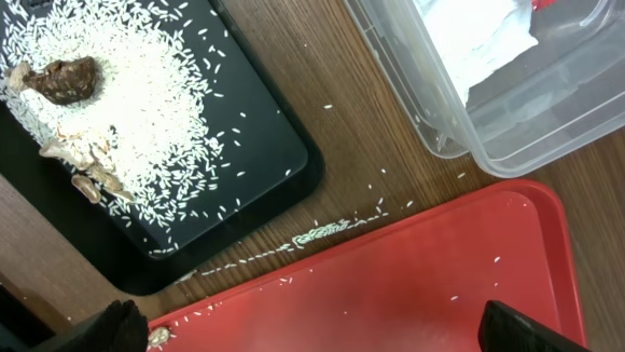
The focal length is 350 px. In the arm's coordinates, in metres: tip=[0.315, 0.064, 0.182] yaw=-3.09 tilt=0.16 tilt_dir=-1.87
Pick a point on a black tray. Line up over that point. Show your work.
Black tray: pixel (277, 150)
Where the gripper would land: (299, 164)
Offset right in the picture ≈ -0.017 m
Offset up in the picture ≈ 0.012 m
Picture right, in the arm's axes = (cos(yaw), sin(yaw)) = (cos(-3.09), sin(-3.09)) = (-0.999, -0.052)
Picture up, in the arm's axes = (-sin(yaw), cos(yaw)) = (0.052, -0.999)
Move = offset right × picture right + offset up × picture up = -0.017 × (-0.999, -0.052) + 0.012 × (0.052, -0.999) = (0.018, -0.011) m
Goal = tip + move = (0.315, 0.064) + (0.018, -0.011) = (0.333, 0.053) m
Distance to move = √(0.018² + (-0.011)²) = 0.021 m
Lined up before moving (within 0.02 m)? 0.021 ≥ 0.02, so no
